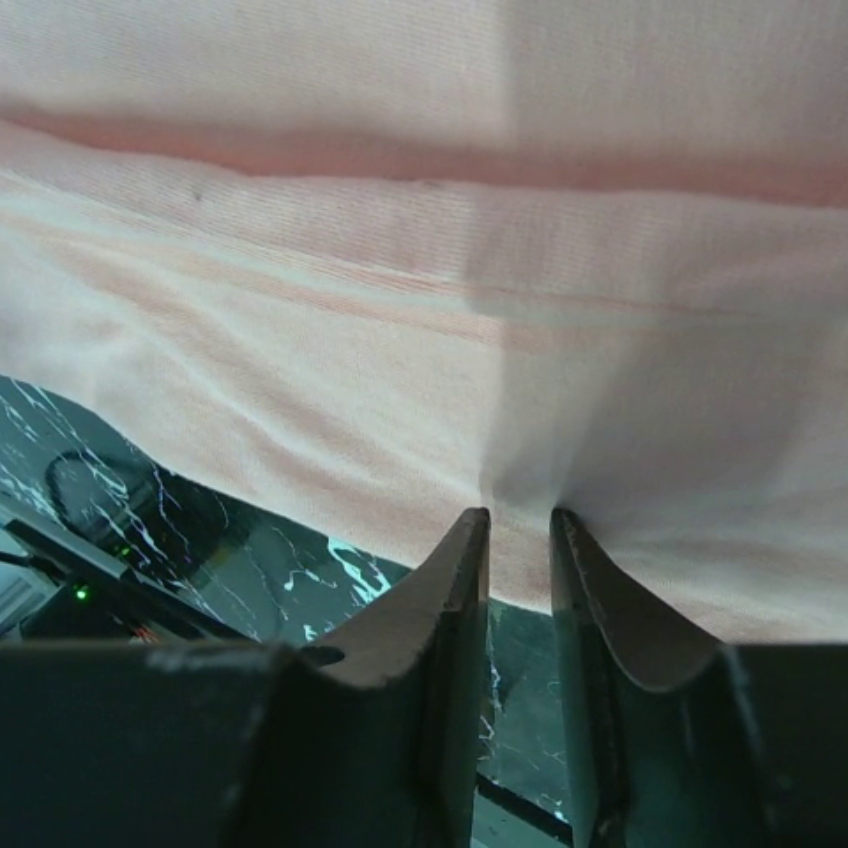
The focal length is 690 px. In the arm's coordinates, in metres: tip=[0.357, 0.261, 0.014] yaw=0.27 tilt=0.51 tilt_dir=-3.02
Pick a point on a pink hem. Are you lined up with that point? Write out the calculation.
Pink hem: pixel (658, 257)
Spot straight below the gripper: (524, 513)
Error right in the picture ≈ 0.021 m
Error up in the picture ≈ 0.070 m
Picture right, in the arm's axes = (cos(yaw), sin(yaw)) = (cos(0.27), sin(0.27)) = (0.964, 0.267)
Picture up, in the arm's axes = (-sin(yaw), cos(yaw)) = (-0.267, 0.964)
Move = error right * picture right + error up * picture up = 0.021 * (0.964, 0.267) + 0.070 * (-0.267, 0.964) = (0.002, 0.073) m
New position = tip + move = (0.357, 0.261) + (0.002, 0.073) = (0.359, 0.334) m
Length of the move = sqrt(0.002^2 + 0.073^2) = 0.073 m
Lined up (within 0.02 m)? 0.073 >= 0.02, so no
